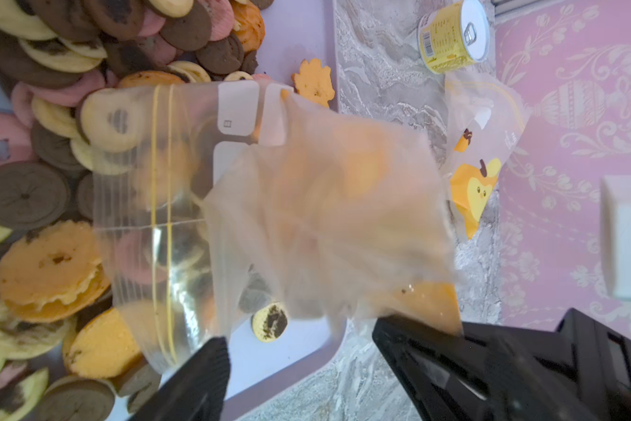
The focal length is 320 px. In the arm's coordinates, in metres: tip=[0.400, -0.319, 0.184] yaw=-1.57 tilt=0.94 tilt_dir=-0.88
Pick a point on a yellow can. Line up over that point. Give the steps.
Yellow can: at (452, 28)
Where the gripper would land: (180, 267)
Offset right in the image ~ 0.268 m
Offset up in the image ~ 0.227 m
Image right, in the arm's axes = (cos(yaw), sin(yaw)) = (cos(-1.57), sin(-1.57)) = (0.001, -1.000)
Image up, in the arm's axes = (-sin(yaw), cos(yaw)) = (1.000, 0.001)
Move = offset right * image right + offset up * image up = 0.268 * (0.001, -1.000) + 0.227 * (1.000, 0.001) = (0.227, -0.268) m
New position = tip + move = (0.400, -0.319) + (0.227, -0.268) = (0.627, -0.587) m
Length of the move = sqrt(0.227**2 + (-0.268)**2) = 0.351 m
Already lined up (within 0.02 m)? 0.351 >= 0.02, so no
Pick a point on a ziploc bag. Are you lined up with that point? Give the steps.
Ziploc bag: at (487, 110)
Where the gripper would land: (180, 267)
Offset right in the image ~ 0.341 m
Offset up in the image ~ 0.146 m
Image right, in the arm's axes = (cos(yaw), sin(yaw)) = (cos(-1.57), sin(-1.57)) = (0.001, -1.000)
Image up, in the arm's axes = (-sin(yaw), cos(yaw)) = (1.000, 0.001)
Move = offset right * image right + offset up * image up = 0.341 * (0.001, -1.000) + 0.146 * (1.000, 0.001) = (0.146, -0.341) m
New position = tip + move = (0.400, -0.319) + (0.146, -0.341) = (0.546, -0.660) m
Length of the move = sqrt(0.146**2 + (-0.341)**2) = 0.371 m
Lined up (within 0.02 m)? 0.371 >= 0.02, so no
